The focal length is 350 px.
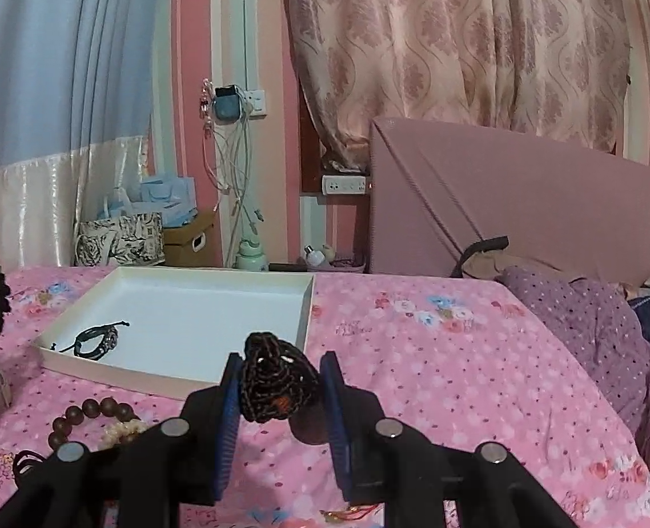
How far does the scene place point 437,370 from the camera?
0.360 meters

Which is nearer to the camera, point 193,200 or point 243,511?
point 243,511

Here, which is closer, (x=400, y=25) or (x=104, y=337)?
(x=104, y=337)

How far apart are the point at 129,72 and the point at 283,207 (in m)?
0.732

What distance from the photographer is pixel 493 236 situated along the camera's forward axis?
1.089m

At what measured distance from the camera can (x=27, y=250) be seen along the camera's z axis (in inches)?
23.74

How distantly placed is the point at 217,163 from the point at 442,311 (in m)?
0.952

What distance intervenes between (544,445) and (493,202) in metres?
0.963

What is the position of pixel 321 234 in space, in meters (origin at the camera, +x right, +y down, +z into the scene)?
(-0.010, -0.103, 1.241)

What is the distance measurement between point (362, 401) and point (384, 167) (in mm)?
1026

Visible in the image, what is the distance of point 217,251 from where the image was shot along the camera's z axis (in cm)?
125.0

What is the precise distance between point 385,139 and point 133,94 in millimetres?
867

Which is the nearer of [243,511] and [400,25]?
[243,511]

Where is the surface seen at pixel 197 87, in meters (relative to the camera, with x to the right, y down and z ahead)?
(-0.418, -0.612, 1.042)

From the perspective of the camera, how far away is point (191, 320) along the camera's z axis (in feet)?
1.461

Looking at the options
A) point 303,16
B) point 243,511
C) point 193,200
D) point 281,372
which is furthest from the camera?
point 193,200

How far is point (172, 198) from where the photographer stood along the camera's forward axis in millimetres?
1104

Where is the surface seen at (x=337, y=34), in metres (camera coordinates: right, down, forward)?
(0.063, -0.729, 0.951)

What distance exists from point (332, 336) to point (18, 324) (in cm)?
47.2

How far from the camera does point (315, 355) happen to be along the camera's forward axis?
1.276 ft

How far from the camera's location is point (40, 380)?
0.293 meters

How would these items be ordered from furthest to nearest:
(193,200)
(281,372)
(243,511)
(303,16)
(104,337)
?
(193,200)
(303,16)
(104,337)
(243,511)
(281,372)

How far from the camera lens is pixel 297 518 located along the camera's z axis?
0.670 feet
